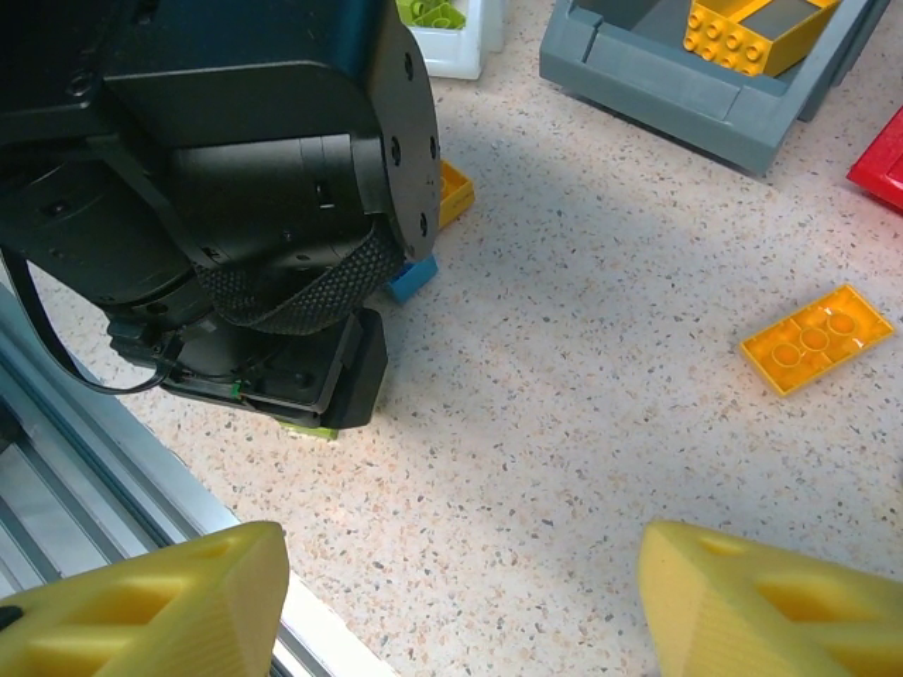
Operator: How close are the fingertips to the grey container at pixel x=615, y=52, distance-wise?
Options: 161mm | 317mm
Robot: 317mm
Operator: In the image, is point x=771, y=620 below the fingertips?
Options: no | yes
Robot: yes
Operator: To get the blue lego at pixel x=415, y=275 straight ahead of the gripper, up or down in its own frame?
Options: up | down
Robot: down
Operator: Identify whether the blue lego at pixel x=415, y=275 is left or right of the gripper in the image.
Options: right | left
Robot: left
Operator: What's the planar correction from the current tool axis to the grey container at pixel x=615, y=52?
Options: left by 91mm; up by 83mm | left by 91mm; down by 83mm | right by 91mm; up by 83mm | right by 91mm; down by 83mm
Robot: right by 91mm; up by 83mm
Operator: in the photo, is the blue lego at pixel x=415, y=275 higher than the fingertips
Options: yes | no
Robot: yes
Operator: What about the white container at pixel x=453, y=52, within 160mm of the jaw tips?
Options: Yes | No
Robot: No
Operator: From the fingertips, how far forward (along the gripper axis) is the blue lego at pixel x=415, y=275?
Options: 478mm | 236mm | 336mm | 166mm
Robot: 236mm
